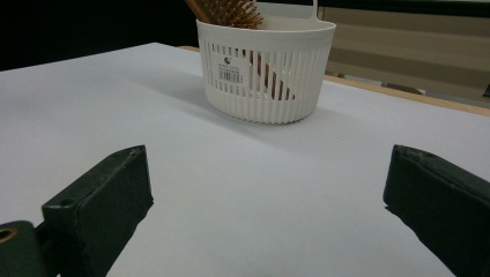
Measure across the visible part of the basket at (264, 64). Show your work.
True span ≈ 14.3 cm
Edges: (204, 77), (327, 57)
Span in the image = √((327 - 204)² + (77 - 57)²) = 125 px
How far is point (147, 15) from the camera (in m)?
1.084
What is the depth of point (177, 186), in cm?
20.3
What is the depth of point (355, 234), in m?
0.168
